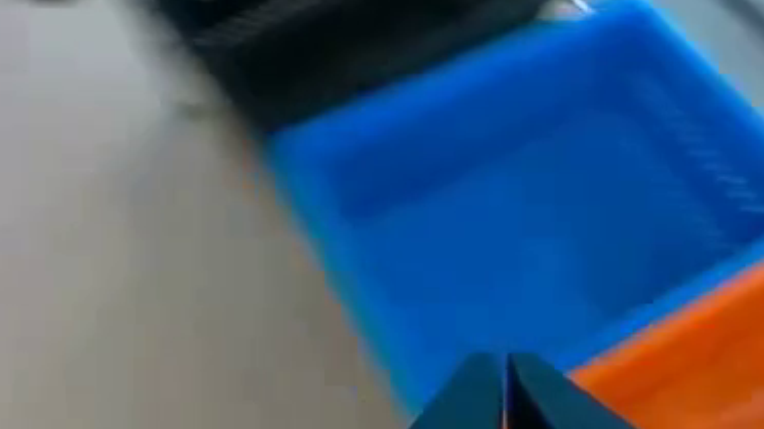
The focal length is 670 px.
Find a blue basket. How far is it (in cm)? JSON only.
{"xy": [549, 187], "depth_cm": 35.2}
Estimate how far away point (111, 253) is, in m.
0.334
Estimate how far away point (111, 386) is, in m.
0.302
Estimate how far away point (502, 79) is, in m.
0.323
